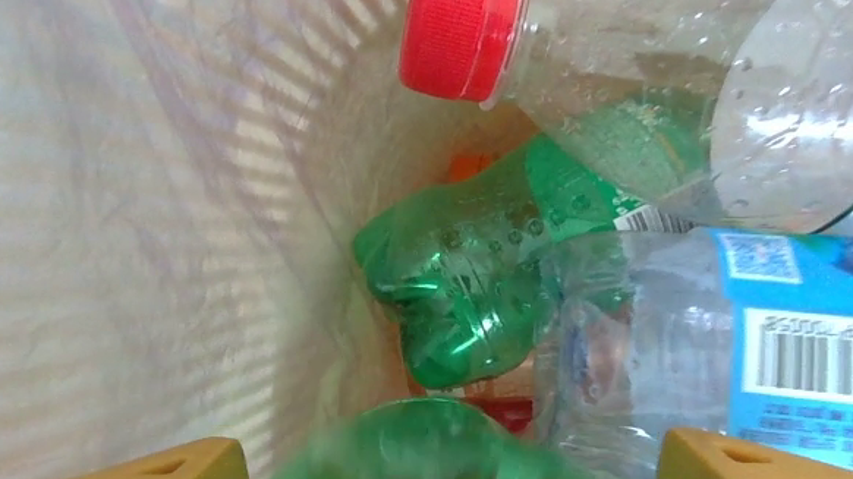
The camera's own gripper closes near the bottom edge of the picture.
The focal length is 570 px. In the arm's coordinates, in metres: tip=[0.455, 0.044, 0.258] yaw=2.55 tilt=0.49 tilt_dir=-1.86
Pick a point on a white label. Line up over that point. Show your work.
White label: pixel (831, 358)
Where the gripper would land: (483, 379)
Error right in the image ≈ 0.070 m
Error up in the image ≈ 0.014 m
Image right, in the arm's axes = (cos(yaw), sin(yaw)) = (cos(2.55), sin(2.55)) = (-0.830, 0.558)
Image up, in the arm's axes = (-sin(yaw), cos(yaw)) = (-0.558, -0.830)
Move = error right × image right + error up × image up = 0.070 × (-0.830, 0.558) + 0.014 × (-0.558, -0.830) = (-0.066, 0.027) m
Goal = tip + move = (0.455, 0.044) + (-0.066, 0.027) = (0.389, 0.071) m
Distance to move = √((-0.066)² + 0.027²) = 0.071 m
Lined up before moving (within 0.02 m)? 0.071 ≥ 0.02, so no
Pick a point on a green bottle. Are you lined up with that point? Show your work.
Green bottle: pixel (446, 258)
Where the gripper would land: (483, 379)
Error right in the image ≈ -0.010 m
Error up in the image ≈ 0.032 m
Image right, in the arm's axes = (cos(yaw), sin(yaw)) = (cos(2.55), sin(2.55)) = (-0.830, 0.558)
Image up, in the arm's axes = (-sin(yaw), cos(yaw)) = (-0.558, -0.830)
Move = error right × image right + error up × image up = -0.010 × (-0.830, 0.558) + 0.032 × (-0.558, -0.830) = (-0.010, -0.032) m
Goal = tip + move = (0.455, 0.044) + (-0.010, -0.032) = (0.445, 0.012) m
Distance to move = √((-0.010)² + (-0.032)²) = 0.034 m
Lined up (within 0.02 m)? 0.034 ≥ 0.02, so no
